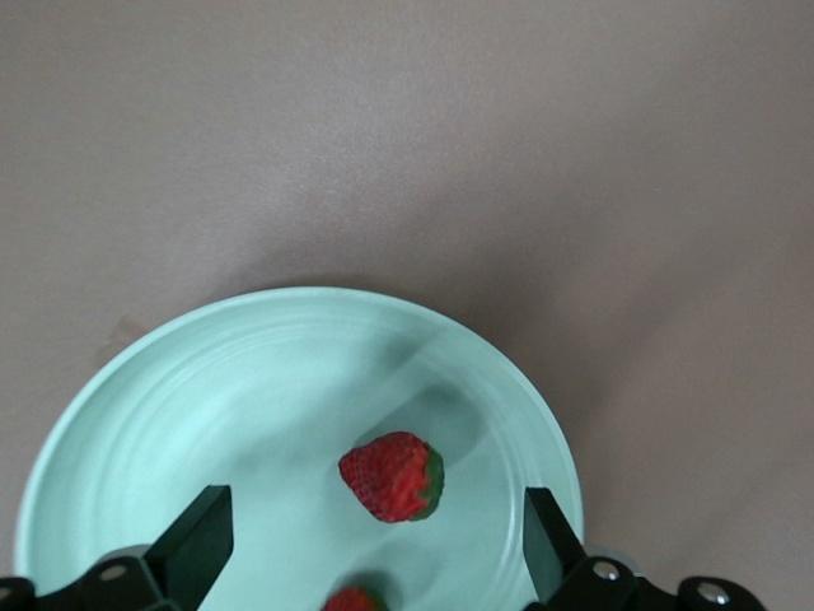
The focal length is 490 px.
<question>Depth estimate for the plate at (191, 395), please.</question>
<answer>around 0.177 metres</answer>
<question>What planar nudge makes the fingers point straight at the plate at (191, 395)?</question>
<answer>left 0.069 metres; up 0.031 metres</answer>
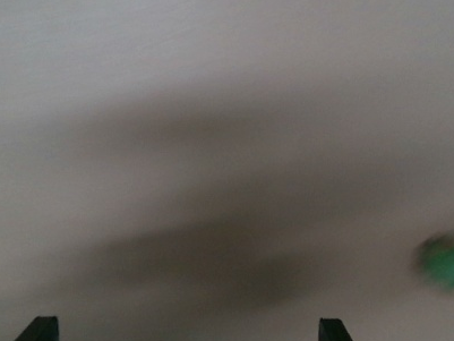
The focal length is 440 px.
<question>Depth estimate for the berry at (448, 263), please.</question>
<answer>around 0.252 metres</answer>
